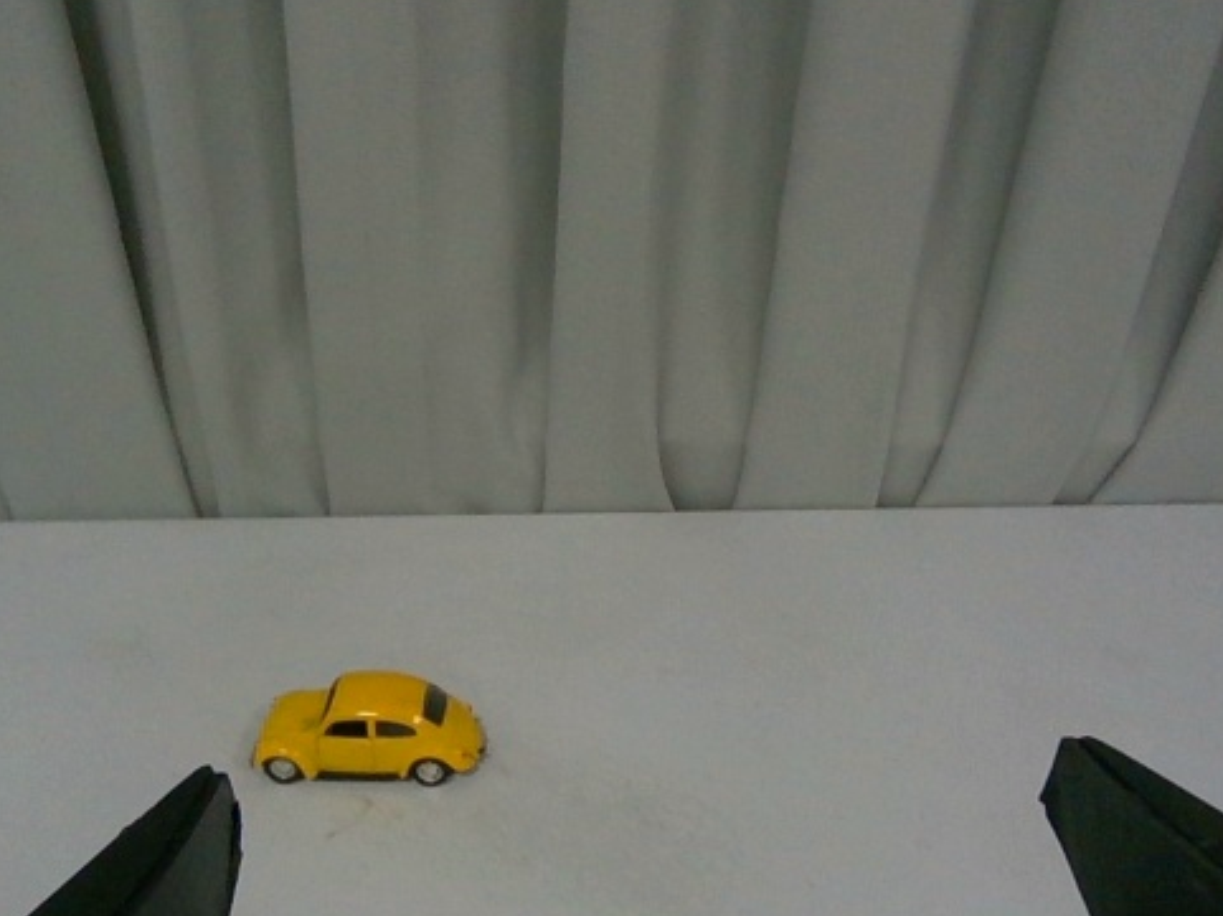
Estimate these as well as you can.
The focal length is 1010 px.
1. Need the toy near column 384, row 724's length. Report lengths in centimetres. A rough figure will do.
10 cm
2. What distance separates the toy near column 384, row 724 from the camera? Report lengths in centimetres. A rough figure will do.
43 cm
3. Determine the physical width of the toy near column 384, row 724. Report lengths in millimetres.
47 mm
